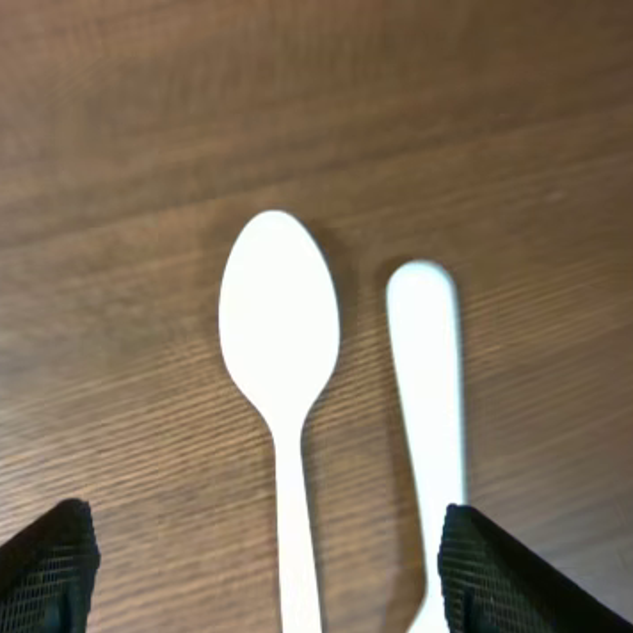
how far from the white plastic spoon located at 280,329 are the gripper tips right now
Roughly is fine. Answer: The fingertips are 9 cm from the white plastic spoon located at 280,329.
